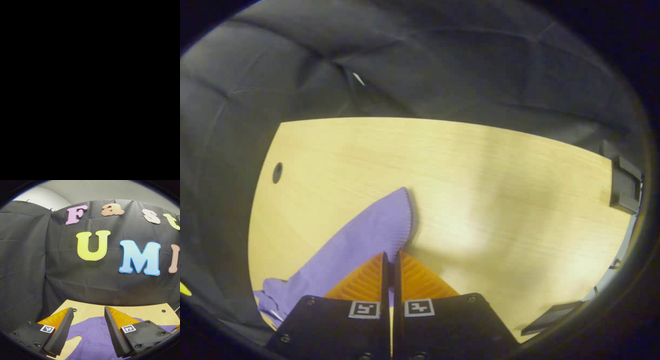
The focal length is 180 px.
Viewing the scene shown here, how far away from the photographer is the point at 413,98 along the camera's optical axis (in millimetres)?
459

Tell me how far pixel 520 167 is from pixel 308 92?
0.55m

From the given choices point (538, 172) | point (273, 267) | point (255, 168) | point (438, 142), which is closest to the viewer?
point (538, 172)

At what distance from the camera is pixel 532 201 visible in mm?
135

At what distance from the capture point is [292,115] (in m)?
0.39

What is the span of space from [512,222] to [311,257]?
0.812 ft

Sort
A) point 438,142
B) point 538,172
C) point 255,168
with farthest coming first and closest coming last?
1. point 255,168
2. point 438,142
3. point 538,172

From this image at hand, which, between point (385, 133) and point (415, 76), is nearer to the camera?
point (385, 133)

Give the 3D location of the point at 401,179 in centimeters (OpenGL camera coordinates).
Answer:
(-2.0, 0.1, -18.5)

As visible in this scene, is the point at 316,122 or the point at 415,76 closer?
the point at 316,122

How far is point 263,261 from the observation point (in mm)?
258

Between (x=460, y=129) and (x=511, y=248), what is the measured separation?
0.14 meters

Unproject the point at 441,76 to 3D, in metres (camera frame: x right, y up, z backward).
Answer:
(0.068, 0.292, -0.366)

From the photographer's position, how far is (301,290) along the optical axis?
17.2cm

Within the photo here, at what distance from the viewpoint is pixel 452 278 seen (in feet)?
0.45

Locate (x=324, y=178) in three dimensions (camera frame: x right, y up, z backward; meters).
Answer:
(-0.136, 0.002, -0.222)

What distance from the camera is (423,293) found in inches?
3.14

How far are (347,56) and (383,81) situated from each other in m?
0.14

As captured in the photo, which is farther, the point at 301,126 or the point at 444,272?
the point at 301,126

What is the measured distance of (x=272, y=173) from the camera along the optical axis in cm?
31.2

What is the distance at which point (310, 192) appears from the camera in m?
0.23

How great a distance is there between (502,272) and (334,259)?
0.19 meters

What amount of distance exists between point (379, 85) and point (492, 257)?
52.4cm
